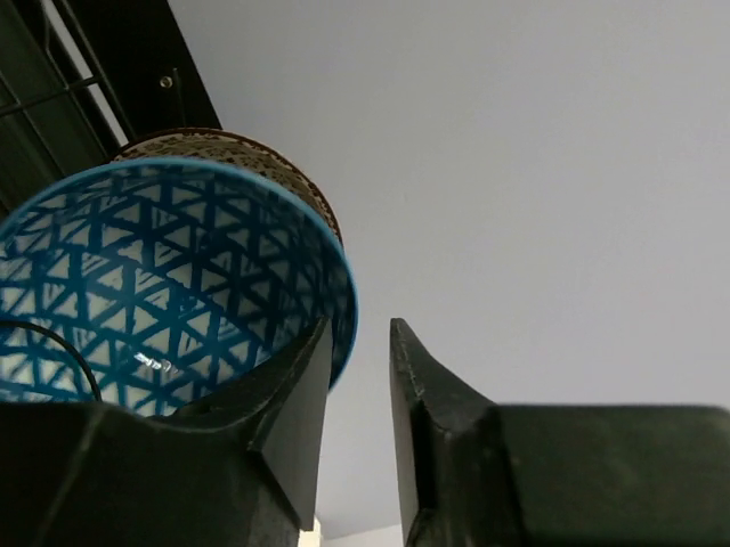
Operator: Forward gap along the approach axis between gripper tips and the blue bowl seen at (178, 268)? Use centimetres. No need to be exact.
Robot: Estimated 4 centimetres.
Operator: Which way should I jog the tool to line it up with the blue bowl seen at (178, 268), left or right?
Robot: From what I can see, left.
